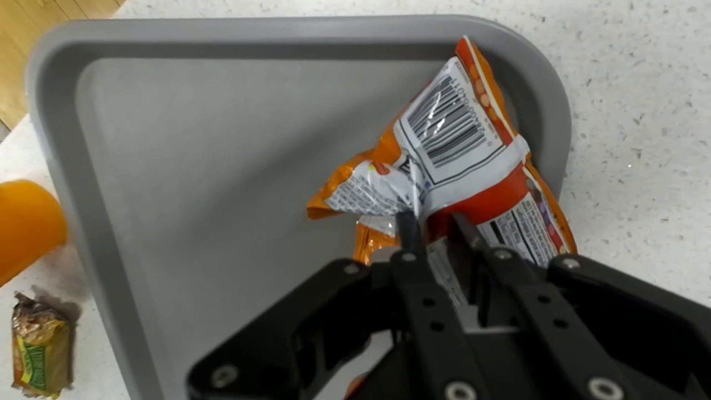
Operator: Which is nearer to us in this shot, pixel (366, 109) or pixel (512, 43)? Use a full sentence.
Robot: Out of pixel (366, 109) and pixel (512, 43), closest to the camera is pixel (512, 43).
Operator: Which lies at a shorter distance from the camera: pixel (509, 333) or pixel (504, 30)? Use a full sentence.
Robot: For pixel (509, 333) versus pixel (504, 30), closer to the camera is pixel (509, 333).
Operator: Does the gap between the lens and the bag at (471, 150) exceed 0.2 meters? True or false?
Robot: false
